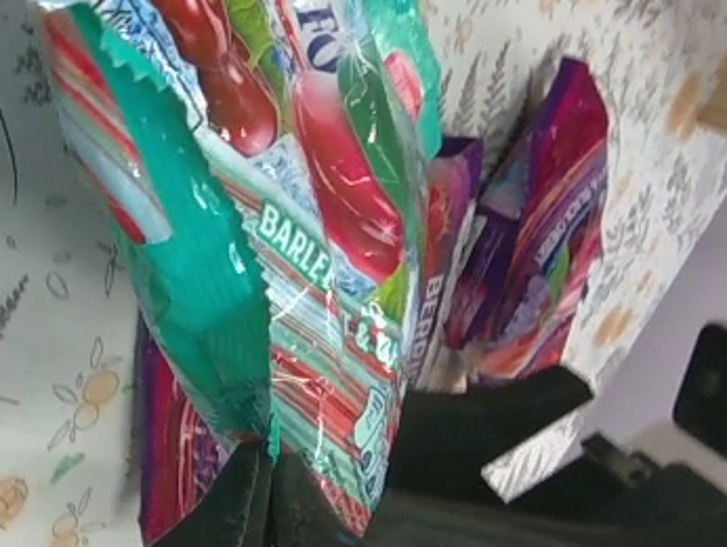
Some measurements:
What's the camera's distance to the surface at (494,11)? About 31.7 cm.
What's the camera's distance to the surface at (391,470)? About 28.3 cm.
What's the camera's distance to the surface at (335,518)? About 10.3 cm.
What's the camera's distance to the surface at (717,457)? About 28.3 cm.
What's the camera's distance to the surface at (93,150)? About 11.7 cm.
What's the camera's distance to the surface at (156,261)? About 12.7 cm.
